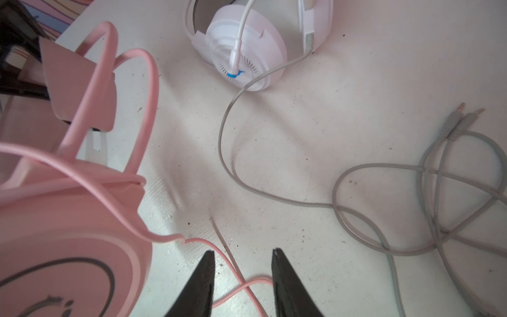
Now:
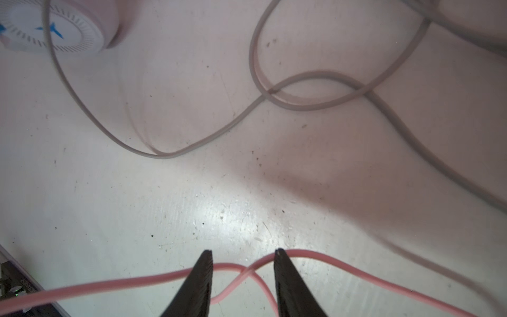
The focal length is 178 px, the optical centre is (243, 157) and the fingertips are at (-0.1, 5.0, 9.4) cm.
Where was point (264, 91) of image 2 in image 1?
[335, 204]
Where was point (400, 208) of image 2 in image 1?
out of view
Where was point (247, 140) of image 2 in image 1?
[304, 220]
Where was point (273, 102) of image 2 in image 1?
[335, 214]
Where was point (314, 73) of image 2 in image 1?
[367, 219]
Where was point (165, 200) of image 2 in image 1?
[218, 209]
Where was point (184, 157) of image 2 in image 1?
[253, 195]
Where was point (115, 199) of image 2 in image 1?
[175, 175]
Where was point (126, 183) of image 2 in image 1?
[194, 173]
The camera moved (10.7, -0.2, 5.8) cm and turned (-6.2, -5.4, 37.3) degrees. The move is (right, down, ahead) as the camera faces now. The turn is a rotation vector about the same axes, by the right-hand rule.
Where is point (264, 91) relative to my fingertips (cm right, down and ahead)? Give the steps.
Same point in image 1: (335, 204)
Lens distortion: small
Without the rotation = (335, 204) rotated by (6.2, 5.4, -37.3) degrees = (360, 114)
Parallax in x = 360 − 264 = 96 px
Pixels from centre = 360 − 243 = 117 px
Depth = (focal length × move right − pixels from centre × move ahead) / parallax = (178 × 10.7 − 117 × 5.8) / 96 = (1904.6 − 678.6) / 96 = 1226 / 96 = 12.8 cm
Right of the camera ≈ 1.5 cm
Down from the camera ≈ -4.4 cm
Offset = (right, down, depth) − fingertips = (1.5, -4.4, 12.8) − (-0.1, 5.0, 9.4) = (1.6, -9.4, 3.4) cm
Between the fingers? no
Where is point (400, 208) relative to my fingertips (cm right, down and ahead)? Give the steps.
Same point in image 1: out of view, so can't triangulate
Depth ≈ 11.1 cm
Right of the camera ≈ 9.8 cm
Down from the camera ≈ 2.9 cm
Offset = (right, down, depth) − fingertips = (9.8, 2.9, 11.1) − (-0.1, 5.0, 9.4) = (9.9, -2.1, 1.7) cm
Between the fingers? no
